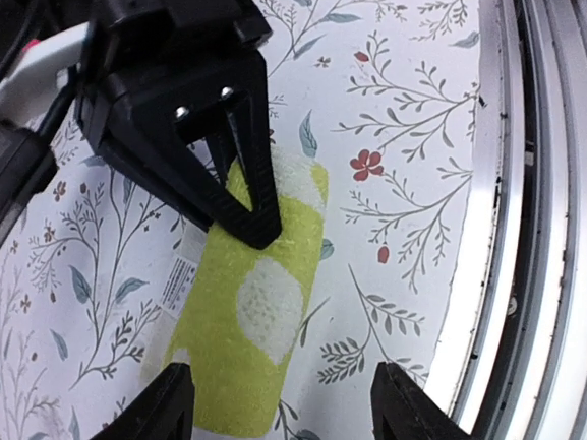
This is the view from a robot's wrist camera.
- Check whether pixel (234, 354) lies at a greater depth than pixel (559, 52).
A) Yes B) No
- B
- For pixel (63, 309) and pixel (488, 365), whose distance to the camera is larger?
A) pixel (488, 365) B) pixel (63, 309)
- B
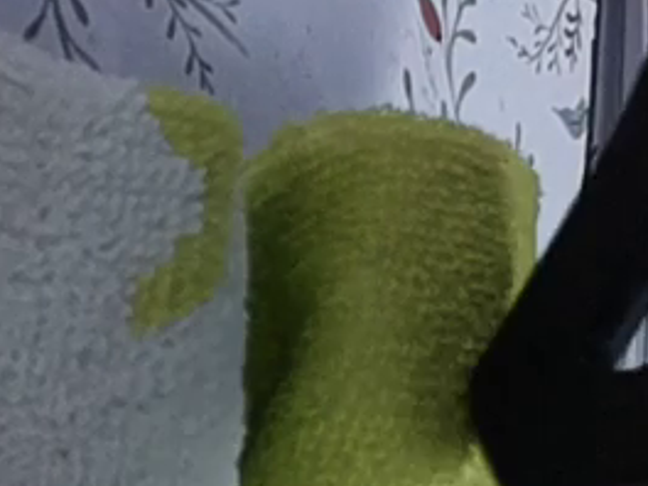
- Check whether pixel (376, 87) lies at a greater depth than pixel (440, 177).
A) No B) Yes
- B
